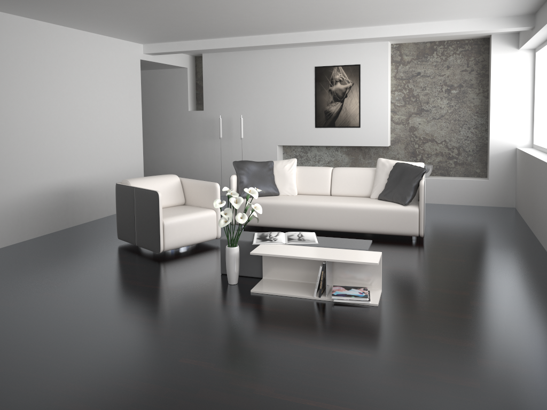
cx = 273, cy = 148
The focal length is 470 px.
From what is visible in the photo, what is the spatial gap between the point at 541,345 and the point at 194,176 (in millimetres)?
6635

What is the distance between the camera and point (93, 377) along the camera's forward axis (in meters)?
2.47

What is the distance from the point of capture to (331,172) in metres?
5.94

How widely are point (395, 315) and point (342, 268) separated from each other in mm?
613

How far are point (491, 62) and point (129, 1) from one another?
506 centimetres

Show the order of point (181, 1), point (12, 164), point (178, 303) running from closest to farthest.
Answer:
point (178, 303), point (181, 1), point (12, 164)

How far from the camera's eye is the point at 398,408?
2.18 metres

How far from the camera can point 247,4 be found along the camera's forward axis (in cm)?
478

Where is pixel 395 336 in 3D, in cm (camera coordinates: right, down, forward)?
(75, 116, 289)

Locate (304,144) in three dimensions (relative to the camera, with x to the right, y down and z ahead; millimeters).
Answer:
(513, -70, 7862)

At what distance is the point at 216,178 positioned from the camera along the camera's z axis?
334 inches

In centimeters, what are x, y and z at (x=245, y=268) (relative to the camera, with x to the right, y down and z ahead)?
(-24, 102, 400)

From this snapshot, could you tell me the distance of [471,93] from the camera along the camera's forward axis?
717 cm

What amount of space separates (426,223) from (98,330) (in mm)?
4165

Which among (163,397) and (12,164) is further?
(12,164)

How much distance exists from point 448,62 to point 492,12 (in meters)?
2.01

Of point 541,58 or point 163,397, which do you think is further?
point 541,58

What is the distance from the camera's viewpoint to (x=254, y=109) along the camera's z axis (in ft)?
26.7

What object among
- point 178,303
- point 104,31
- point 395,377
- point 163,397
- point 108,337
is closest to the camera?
point 163,397

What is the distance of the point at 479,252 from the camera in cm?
464

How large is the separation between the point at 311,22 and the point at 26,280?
4.07 m

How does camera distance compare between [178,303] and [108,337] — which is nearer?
[108,337]

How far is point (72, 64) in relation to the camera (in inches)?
233
